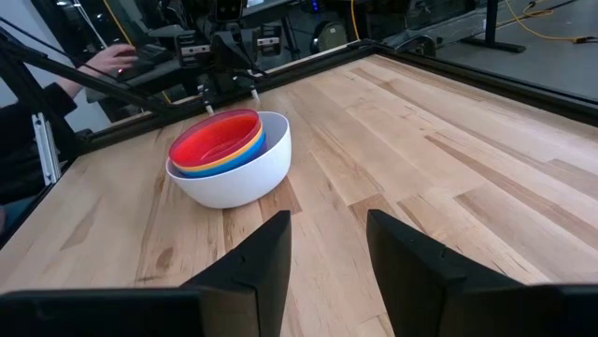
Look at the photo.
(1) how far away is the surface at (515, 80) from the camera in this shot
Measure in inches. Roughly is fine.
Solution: roughly 17 inches
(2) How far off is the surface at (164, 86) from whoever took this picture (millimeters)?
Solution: roughly 992 millimeters
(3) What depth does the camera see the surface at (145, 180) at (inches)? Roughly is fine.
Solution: roughly 19 inches
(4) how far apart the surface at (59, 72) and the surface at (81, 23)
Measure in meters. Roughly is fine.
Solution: roughly 3.05 meters
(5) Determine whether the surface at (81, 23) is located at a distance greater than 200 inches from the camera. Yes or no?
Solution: no
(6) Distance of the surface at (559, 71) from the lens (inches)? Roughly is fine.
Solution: roughly 90 inches
